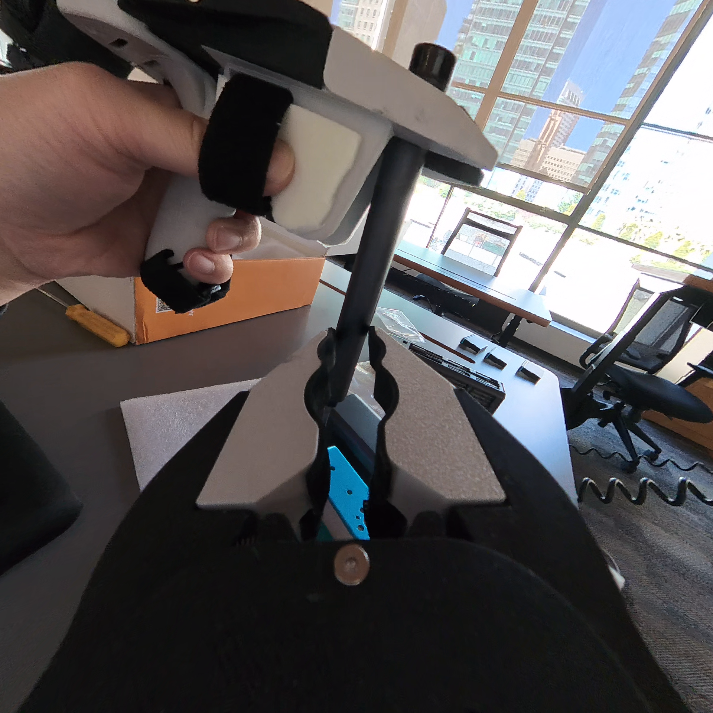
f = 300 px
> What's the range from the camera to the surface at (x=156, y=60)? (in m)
0.106 meters
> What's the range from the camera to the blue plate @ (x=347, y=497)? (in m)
0.159 meters
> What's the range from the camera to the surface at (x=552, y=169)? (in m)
2.781 meters
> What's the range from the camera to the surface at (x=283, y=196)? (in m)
0.108 meters
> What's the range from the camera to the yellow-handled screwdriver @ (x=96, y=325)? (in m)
0.283 meters
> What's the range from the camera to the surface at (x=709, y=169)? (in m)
2.338 meters
